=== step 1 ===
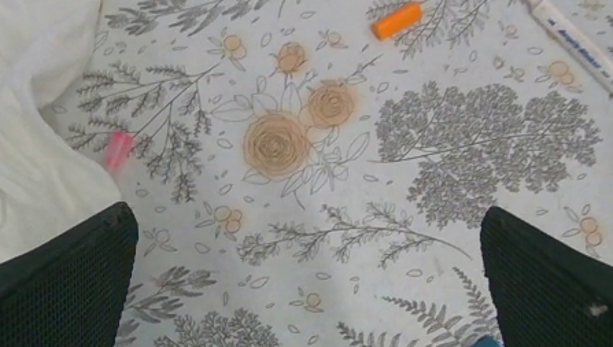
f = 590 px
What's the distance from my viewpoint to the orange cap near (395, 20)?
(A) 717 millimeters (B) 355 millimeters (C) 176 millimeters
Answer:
(B)
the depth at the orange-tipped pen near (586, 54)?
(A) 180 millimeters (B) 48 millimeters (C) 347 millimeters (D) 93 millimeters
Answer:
(C)
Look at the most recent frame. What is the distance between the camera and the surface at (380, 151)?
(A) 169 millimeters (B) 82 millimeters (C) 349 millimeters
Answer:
(C)
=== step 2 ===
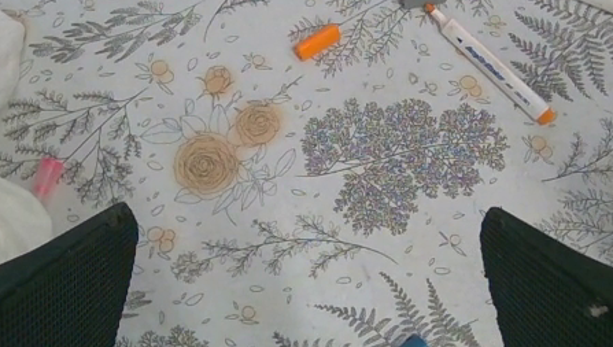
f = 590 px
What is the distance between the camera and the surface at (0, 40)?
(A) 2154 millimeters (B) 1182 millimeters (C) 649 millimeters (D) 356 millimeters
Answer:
(D)
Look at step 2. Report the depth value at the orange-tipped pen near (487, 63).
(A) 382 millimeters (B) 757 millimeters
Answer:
(A)
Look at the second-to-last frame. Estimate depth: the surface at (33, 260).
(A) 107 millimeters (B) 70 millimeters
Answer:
(A)
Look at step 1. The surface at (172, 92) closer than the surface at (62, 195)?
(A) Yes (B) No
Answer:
(B)
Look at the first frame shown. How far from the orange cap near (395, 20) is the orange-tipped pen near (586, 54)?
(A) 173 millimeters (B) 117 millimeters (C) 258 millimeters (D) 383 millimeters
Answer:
(B)
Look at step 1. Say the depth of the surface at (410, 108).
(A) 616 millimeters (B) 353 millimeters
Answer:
(B)
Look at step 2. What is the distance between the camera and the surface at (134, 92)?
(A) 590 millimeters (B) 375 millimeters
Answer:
(B)
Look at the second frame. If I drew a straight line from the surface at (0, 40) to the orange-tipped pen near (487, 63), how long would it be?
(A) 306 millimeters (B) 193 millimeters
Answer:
(A)
